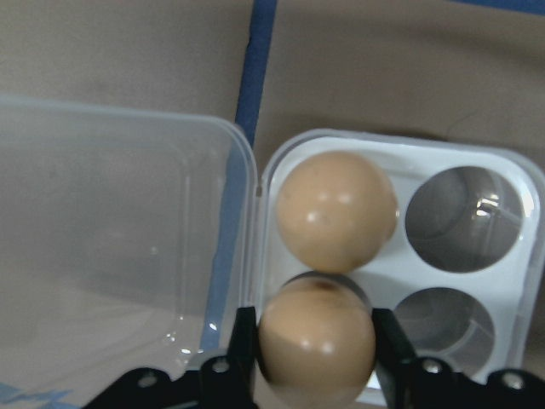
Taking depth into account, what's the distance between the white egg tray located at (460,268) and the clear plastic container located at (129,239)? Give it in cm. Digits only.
14.9
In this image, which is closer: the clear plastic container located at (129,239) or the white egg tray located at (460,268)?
white egg tray
